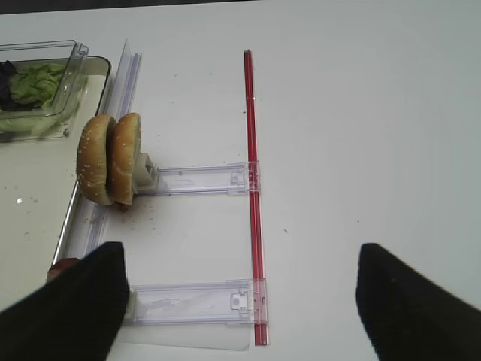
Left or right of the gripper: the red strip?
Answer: right
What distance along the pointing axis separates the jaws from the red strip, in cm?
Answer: 19.4
